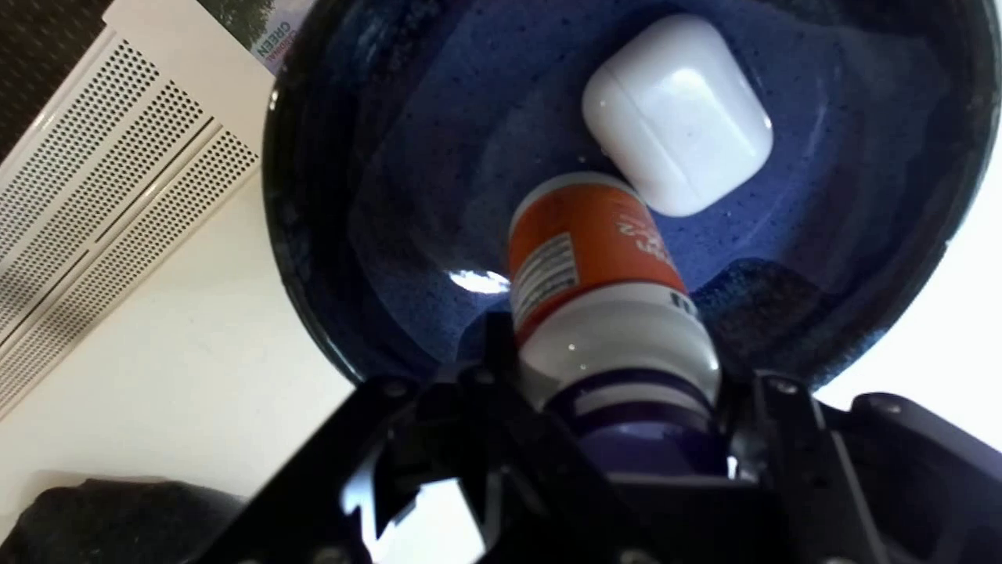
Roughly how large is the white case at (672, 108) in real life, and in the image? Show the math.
Actual span ≈ 5.9 cm
Opposite edges: (627, 43), (730, 192)
Span in the image = √((730 - 627)² + (192 - 43)²) = 181 px
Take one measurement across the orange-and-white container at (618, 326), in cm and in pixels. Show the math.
Actual span ≈ 4.8 cm
Opposite edges: (515, 332), (699, 319)
Span in the image = √((699 - 515)² + (332 - 319)²) = 184 px
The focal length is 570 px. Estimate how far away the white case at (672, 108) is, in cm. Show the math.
Distance from the camera = focal length · actual span / span in the image = 570 · 5.9 / 181 = 18.6 cm
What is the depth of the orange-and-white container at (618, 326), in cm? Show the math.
Distance from the camera = focal length · actual span / span in the image = 570 · 4.8 / 184 = 14.9 cm
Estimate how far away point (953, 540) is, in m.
0.102
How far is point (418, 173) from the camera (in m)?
0.190
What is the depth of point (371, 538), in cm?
9.6
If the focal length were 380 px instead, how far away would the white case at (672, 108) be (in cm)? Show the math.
Distance from the camera = focal length · actual span / span in the image = 380 · 5.9 / 181 = 12.4 cm
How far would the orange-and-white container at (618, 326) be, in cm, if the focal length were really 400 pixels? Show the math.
Distance from the camera = focal length · actual span / span in the image = 400 · 4.8 / 184 = 10.4 cm
